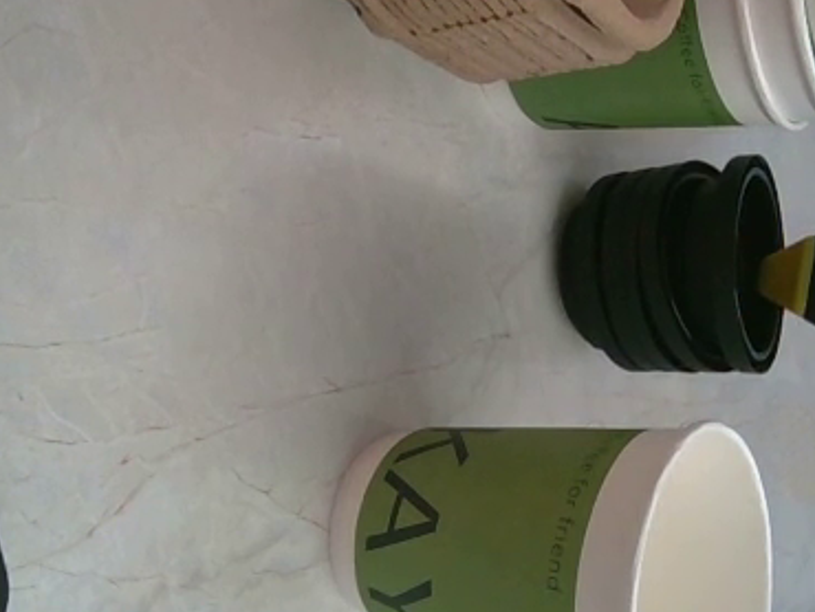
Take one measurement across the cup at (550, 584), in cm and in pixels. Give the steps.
Real size ≈ 12.8 cm
Edge pixels: (338, 584), (769, 584)
Apparent size = 769 - 338 = 431 px
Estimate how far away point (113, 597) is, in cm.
21.4
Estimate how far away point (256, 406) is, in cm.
25.1
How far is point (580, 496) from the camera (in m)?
0.210
